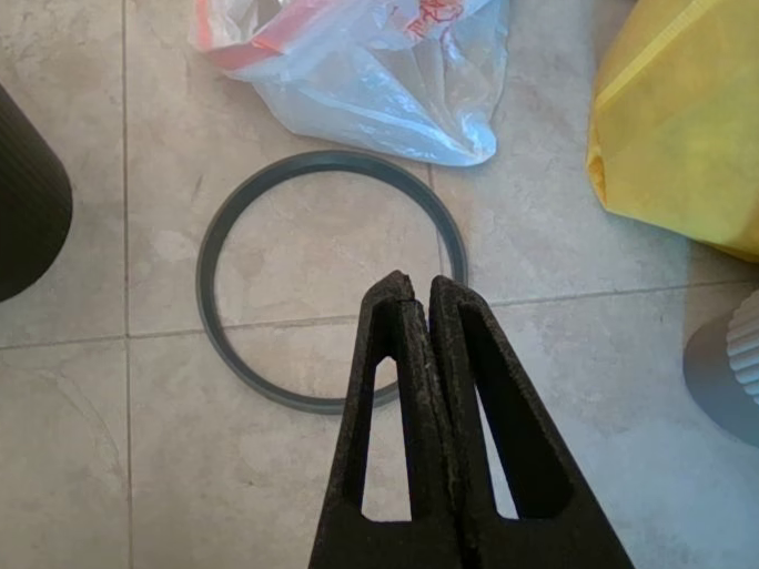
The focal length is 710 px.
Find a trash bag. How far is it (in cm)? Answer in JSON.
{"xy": [350, 11], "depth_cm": 55.9}
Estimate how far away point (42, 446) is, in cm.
65.4
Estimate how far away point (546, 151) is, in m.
0.70
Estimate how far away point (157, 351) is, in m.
0.67
